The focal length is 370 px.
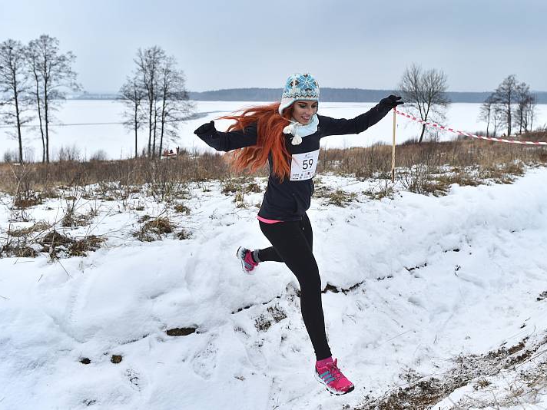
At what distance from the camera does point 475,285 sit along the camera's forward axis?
4.76 meters

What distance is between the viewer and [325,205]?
5547 millimetres

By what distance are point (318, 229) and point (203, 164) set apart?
674 centimetres

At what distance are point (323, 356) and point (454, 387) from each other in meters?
1.15

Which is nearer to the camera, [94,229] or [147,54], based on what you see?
[94,229]

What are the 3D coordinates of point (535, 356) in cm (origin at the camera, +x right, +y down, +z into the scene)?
(200, 115, 283)

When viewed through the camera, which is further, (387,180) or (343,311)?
(387,180)

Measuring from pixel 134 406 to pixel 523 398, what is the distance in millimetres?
2528

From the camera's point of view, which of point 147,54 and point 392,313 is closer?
point 392,313

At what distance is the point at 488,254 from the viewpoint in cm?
536

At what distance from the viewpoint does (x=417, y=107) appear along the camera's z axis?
171 feet

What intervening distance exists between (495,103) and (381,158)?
2596 inches

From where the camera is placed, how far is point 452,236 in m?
5.48

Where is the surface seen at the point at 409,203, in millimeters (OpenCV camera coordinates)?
(2169, -19, 5880)

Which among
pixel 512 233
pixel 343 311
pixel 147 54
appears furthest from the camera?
pixel 147 54

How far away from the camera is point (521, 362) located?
292 centimetres

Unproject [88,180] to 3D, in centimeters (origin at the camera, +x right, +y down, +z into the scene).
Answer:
(-387, -52, 764)

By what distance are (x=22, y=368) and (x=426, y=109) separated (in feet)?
188

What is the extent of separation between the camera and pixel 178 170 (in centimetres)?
837

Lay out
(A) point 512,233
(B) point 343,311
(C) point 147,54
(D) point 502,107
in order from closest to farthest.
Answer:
(B) point 343,311 → (A) point 512,233 → (C) point 147,54 → (D) point 502,107

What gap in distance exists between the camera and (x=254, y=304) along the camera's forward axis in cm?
364

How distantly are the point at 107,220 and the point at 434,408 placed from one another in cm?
385

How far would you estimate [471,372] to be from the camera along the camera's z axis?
10.3 feet
